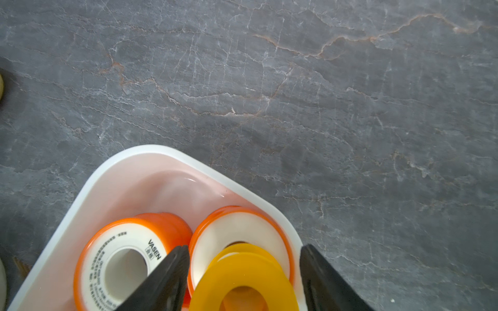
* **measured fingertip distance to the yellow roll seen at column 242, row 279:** 0.012m.
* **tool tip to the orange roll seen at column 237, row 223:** 0.029m.
